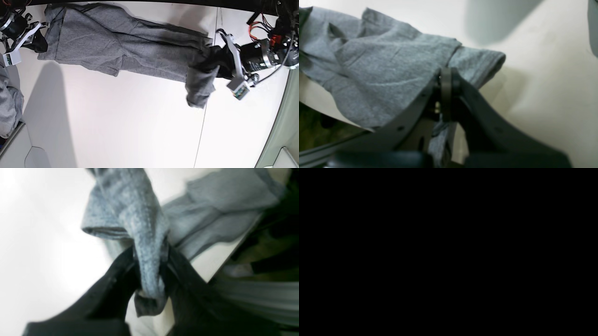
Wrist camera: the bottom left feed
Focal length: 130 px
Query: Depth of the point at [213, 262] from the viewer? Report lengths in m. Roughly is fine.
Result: Approximately 0.28 meters
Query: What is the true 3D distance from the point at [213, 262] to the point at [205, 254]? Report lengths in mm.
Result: Approximately 26 millimeters
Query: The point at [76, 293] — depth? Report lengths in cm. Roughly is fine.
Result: Approximately 23 centimeters
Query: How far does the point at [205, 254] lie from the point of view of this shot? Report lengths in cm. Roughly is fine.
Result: Approximately 28 centimeters
